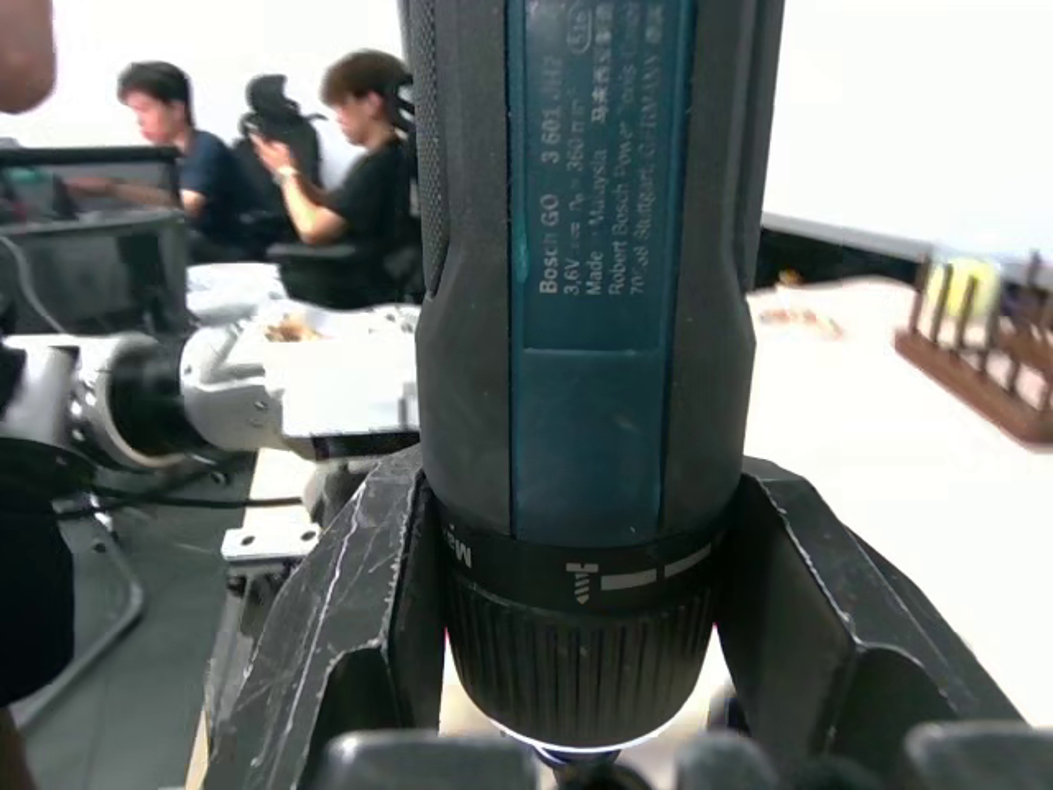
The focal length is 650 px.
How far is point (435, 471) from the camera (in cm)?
7.3
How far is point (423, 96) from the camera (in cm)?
6.3
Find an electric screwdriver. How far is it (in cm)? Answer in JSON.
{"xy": [594, 132], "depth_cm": 5.7}
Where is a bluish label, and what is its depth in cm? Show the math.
Position in the image: (598, 66)
Endpoints: (515, 272), (677, 272)
Size in the image = 677 - 515 = 162 px
True size ≈ 1.5 cm
Depth = focal length * true size / size in the image = 650 * 1.5 / 162 = 6.0 cm
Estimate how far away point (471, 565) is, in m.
0.07
